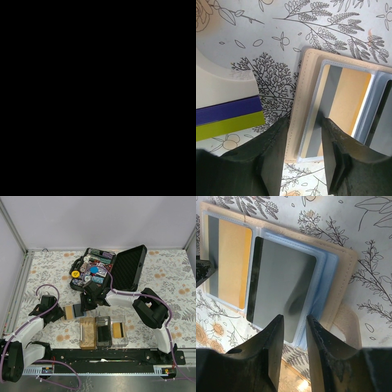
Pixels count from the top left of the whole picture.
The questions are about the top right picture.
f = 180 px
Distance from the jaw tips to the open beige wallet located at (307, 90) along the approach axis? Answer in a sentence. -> Only counting the approach direction, the open beige wallet located at (307, 90) is forward of the fingertip plane by 1.9 cm.
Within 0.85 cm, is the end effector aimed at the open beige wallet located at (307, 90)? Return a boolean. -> False
